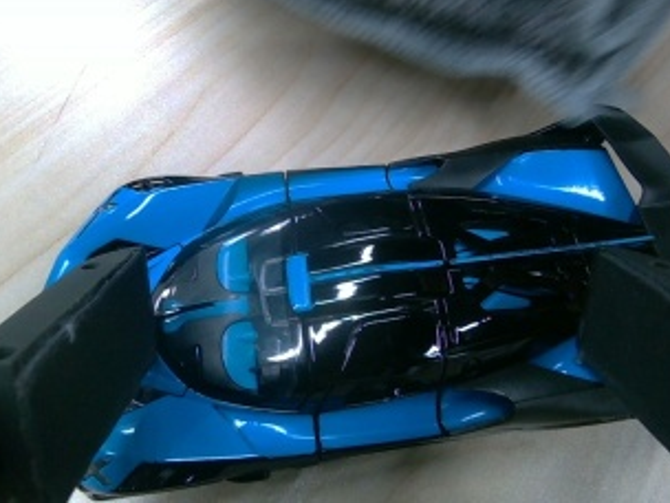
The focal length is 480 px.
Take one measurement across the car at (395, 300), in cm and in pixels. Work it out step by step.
Actual span ≈ 6.1 cm
Edges: (375, 166), (416, 441)
Apparent span = √((416 - 375)² + (441 - 166)²) = 278 px
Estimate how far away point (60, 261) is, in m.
0.106
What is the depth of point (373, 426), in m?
0.092
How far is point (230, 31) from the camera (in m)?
0.165
